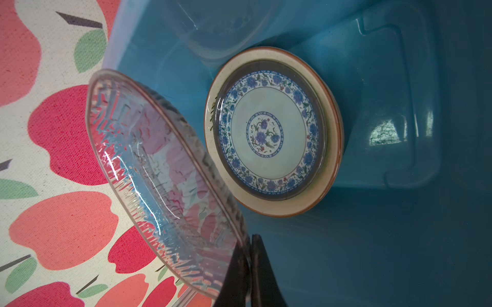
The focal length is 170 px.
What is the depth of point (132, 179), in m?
0.16
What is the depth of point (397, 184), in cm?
19.9
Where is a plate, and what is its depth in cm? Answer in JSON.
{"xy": [274, 130], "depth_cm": 20.5}
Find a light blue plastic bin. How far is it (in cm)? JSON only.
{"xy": [393, 61], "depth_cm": 16.5}
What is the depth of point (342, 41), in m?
0.18
